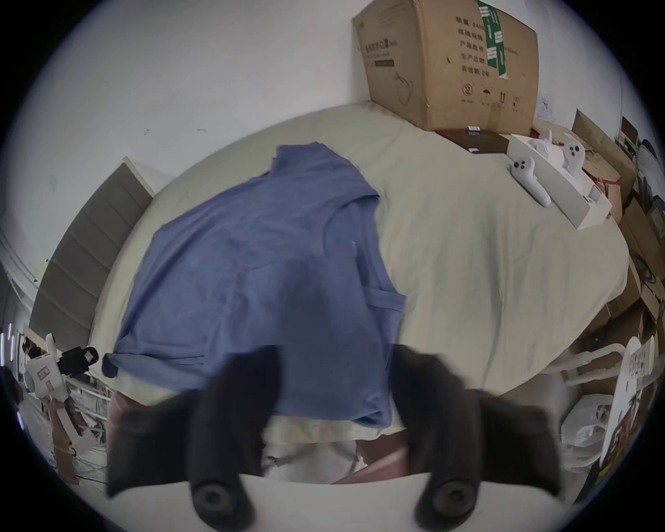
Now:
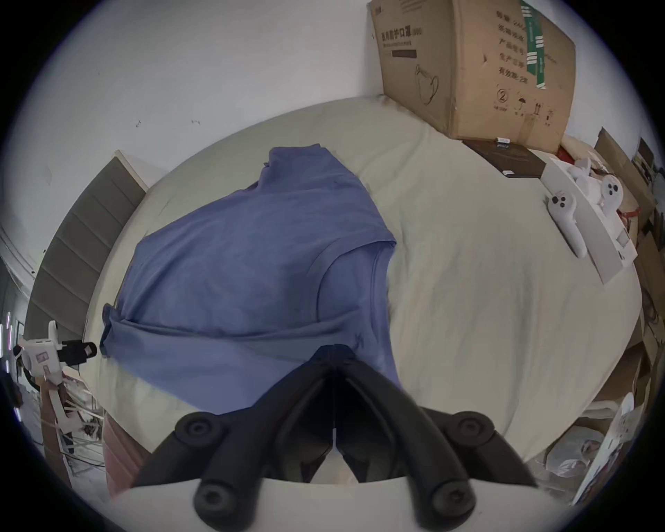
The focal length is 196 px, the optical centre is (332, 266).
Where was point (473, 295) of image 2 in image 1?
[443, 226]
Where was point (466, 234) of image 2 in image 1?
[434, 190]
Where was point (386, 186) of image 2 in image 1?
[371, 165]
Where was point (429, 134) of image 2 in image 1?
[408, 129]
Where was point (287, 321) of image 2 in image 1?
[300, 252]
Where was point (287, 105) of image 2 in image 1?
[285, 113]
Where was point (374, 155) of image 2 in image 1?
[362, 146]
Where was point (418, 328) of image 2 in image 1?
[401, 247]
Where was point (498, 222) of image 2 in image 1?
[462, 181]
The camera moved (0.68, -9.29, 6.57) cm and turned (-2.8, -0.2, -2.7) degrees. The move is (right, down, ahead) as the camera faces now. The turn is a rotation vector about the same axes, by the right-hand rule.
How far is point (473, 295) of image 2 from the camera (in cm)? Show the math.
In image 1: (443, 226)
Lens distortion: too large to triangulate
Depth by eye ≈ 17.6 cm
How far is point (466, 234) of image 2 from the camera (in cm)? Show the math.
In image 1: (434, 190)
Lens distortion: too large to triangulate
Depth by eye ≈ 21.5 cm
